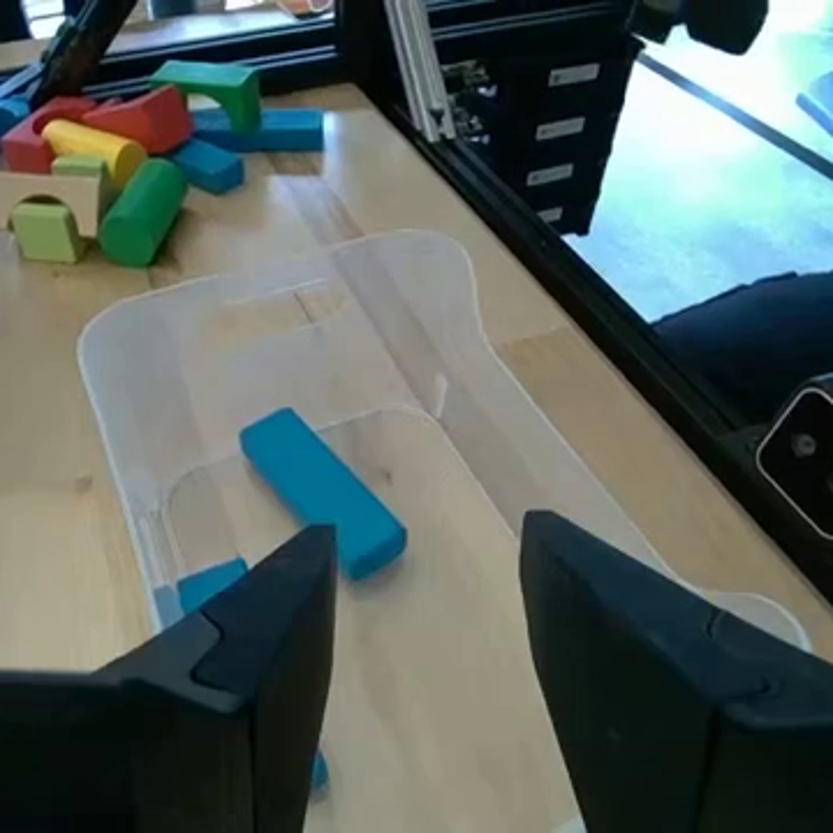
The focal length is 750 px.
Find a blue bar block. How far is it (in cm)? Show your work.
Pixel: (214, 165)
Opposite edges: (175, 154), (242, 181)
Apparent size = sqrt((242 - 175)^2 + (181 - 154)^2) = 72 px
True size: about 4.5 cm
Distance = focal length * true size / apparent size = 750 * 4.5 / 72 = 46.9 cm
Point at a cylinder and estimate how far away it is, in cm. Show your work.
Pixel: (146, 207)
Opposite edges: (118, 198), (170, 227)
Apparent size = sqrt((170 - 118)^2 + (227 - 198)^2) = 60 px
True size: about 3.0 cm
Distance = focal length * true size / apparent size = 750 * 3.0 / 60 = 37.5 cm
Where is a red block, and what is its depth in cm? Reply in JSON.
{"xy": [151, 119], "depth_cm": 43.4}
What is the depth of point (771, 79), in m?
2.214
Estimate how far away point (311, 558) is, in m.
0.087
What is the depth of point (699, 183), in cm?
181.9
